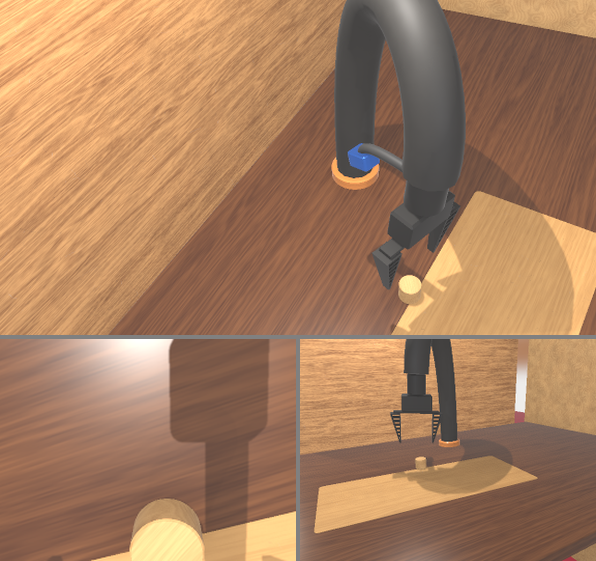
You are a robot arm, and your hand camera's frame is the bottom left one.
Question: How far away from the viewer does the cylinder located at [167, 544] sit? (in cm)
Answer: Maybe 20.8cm.

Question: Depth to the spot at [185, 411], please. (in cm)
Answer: Maybe 22.6cm.

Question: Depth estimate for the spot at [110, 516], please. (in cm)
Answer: It's 23.9cm away.

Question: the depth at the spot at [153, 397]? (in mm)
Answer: Its depth is about 225mm.

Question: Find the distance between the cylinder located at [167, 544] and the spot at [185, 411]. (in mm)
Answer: Around 64mm.

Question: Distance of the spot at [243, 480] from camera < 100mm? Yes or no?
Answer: No.

